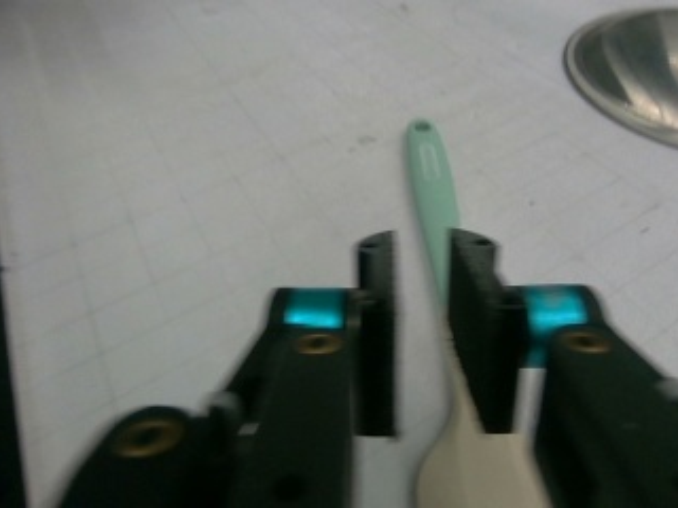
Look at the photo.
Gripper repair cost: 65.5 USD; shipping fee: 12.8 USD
How far apart, point to point, are the spatula seen at (431, 191) and pixel (551, 94), in centimeters? No need to be exact. Answer in JSON.
=> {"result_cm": 10}
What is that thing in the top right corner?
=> It is a shiny, rounded silver metal object, only partly in view.
Need the closer of pixel (551, 94) and the spatula seen at (431, 191) to the camera. Answer in JSON.
=> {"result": "spatula seen at (431, 191)"}
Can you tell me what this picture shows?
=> A black robot gripper with shiny teal bands reaches over a spatula with a mint green handle on a white, faintly gridded surface, with a shiny metal object off to one side.
How far off is pixel (79, 168) from whoever took this picture, in centimeters? No need to be exact. Answer in JSON.
=> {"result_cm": 23}
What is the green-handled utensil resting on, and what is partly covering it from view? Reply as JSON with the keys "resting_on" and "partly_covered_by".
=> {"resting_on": "white surface with faint grid lines", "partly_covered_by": "black gripper finger"}
Pixel (515, 197) and pixel (573, 92): which is further from the camera? Answer in JSON.
=> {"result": "pixel (573, 92)"}
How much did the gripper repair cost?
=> 65.5 USD
